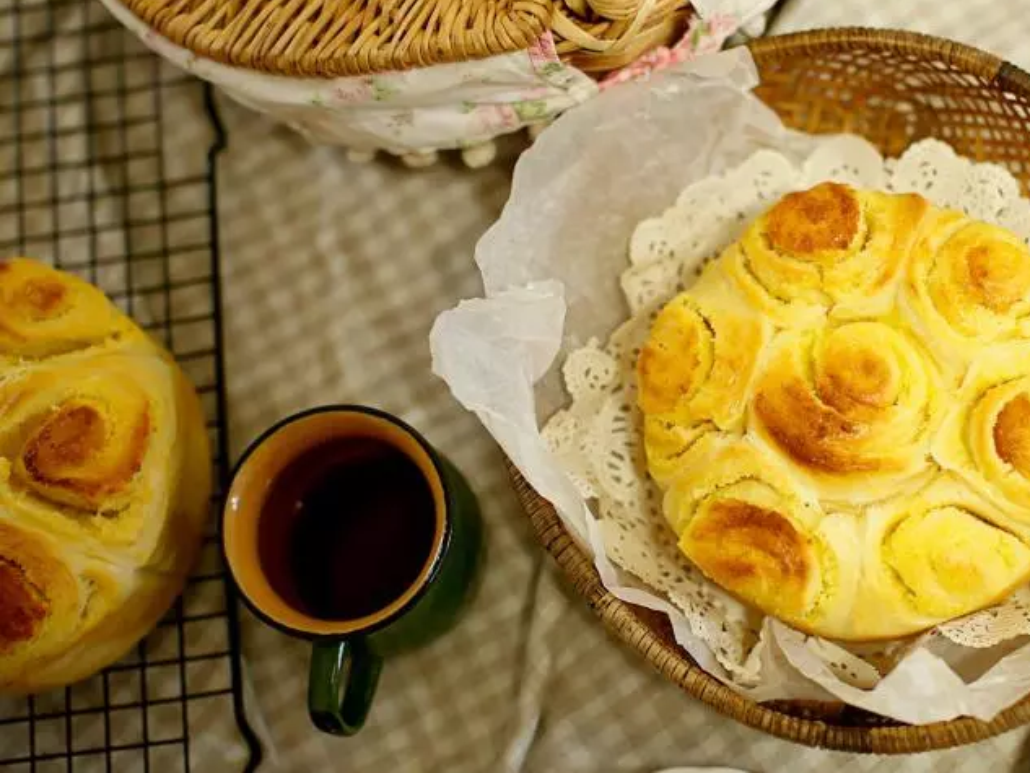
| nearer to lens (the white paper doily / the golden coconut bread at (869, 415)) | the golden coconut bread |
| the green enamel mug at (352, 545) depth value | 71.8cm |
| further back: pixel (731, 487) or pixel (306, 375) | pixel (306, 375) |
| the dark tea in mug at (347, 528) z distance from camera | 72.0cm |
